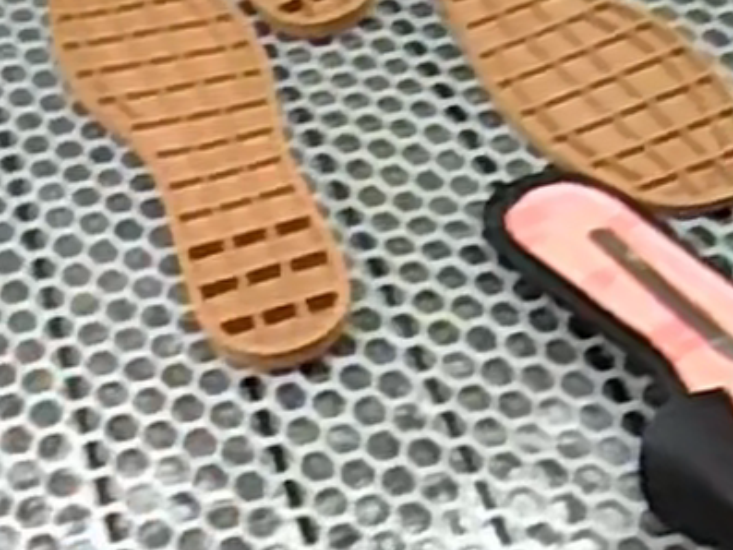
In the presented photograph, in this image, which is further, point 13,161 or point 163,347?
point 13,161

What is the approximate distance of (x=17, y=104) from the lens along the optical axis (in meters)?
0.62

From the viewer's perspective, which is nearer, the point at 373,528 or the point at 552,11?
the point at 373,528

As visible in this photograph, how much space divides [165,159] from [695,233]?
0.738 ft

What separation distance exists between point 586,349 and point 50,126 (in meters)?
0.25

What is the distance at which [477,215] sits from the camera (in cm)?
59.2

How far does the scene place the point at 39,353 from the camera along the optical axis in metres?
0.54

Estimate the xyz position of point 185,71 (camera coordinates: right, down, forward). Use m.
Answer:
(-0.083, -0.093, 0.633)

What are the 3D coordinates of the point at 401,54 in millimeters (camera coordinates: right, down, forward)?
(16, -103, 650)

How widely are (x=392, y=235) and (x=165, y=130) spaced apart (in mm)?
113

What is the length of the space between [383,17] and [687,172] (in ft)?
0.53

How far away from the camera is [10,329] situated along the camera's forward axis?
549 mm

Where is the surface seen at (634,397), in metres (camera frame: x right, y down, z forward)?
(0.100, 0.046, 0.541)

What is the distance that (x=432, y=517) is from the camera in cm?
50.8

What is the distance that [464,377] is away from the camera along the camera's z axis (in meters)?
0.54

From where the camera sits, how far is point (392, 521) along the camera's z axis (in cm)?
50.7

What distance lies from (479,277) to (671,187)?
0.09 meters

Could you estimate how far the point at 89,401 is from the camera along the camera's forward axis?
20.84 inches

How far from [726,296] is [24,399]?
26.7cm

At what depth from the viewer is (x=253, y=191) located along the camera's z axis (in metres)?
0.59
